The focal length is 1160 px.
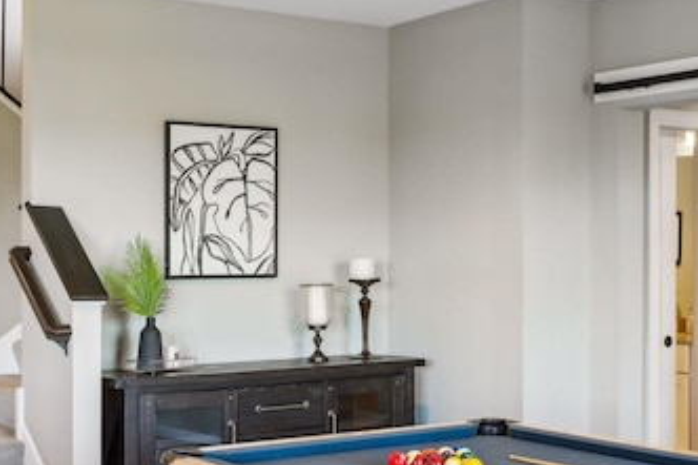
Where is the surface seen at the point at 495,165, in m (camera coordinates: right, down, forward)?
(0.67, -0.31, 5.29)

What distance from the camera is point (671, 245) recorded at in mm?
5463

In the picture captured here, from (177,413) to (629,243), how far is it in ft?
7.18

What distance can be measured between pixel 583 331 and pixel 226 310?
5.52 feet

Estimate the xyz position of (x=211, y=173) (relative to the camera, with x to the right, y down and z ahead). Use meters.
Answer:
(-0.65, -0.28, 5.48)

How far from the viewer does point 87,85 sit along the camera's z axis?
5.16 m

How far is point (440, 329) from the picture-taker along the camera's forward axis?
559 centimetres

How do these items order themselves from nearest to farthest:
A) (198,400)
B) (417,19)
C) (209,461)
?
1. (209,461)
2. (198,400)
3. (417,19)

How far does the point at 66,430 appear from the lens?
4693 mm

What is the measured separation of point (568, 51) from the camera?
208 inches

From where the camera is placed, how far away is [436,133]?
5.68 meters

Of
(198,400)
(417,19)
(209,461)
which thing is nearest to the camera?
(209,461)

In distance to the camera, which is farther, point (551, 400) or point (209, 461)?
point (551, 400)

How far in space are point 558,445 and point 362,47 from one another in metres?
3.19

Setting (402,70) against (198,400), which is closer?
(198,400)

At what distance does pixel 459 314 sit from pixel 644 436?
1023 millimetres

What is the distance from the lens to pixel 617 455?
3038mm

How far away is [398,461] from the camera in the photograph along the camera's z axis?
2.88 metres

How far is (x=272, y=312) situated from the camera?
18.6 feet

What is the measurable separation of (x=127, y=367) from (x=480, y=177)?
5.97ft

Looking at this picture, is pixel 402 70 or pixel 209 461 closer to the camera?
pixel 209 461

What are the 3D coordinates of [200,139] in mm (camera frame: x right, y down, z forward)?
(-692, -432, 5453)

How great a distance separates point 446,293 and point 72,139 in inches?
73.7
